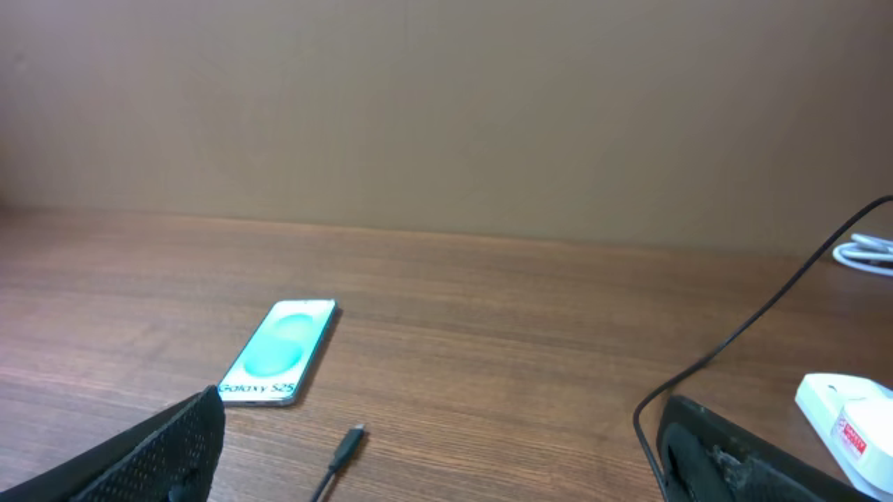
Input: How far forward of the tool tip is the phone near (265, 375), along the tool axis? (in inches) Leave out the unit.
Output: 8.8
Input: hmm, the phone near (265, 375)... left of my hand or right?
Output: left
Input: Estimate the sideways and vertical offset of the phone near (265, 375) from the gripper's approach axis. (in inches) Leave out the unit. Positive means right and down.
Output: [-5.8, 7.0]
